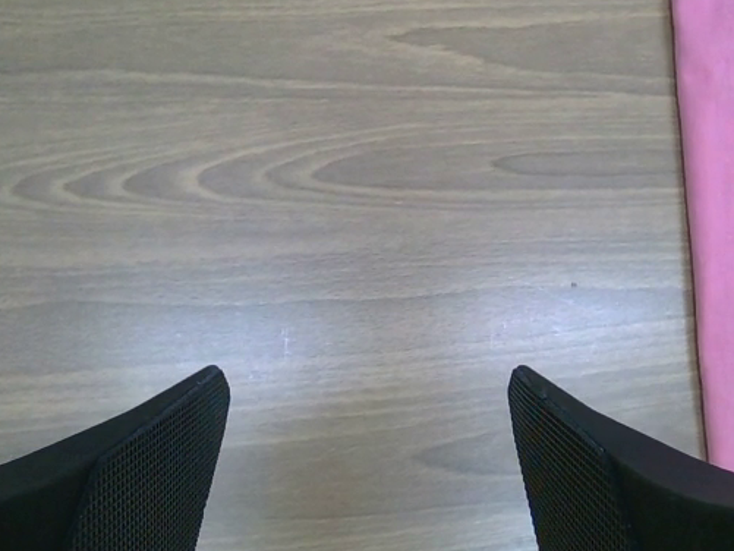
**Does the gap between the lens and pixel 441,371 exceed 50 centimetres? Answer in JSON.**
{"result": false}

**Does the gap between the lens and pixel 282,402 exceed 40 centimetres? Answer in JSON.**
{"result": false}

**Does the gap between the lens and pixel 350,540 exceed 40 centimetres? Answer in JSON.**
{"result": false}

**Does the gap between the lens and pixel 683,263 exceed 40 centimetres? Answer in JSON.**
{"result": false}

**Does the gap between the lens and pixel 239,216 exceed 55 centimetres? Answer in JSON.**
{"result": false}

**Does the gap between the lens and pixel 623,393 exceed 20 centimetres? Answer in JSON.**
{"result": true}

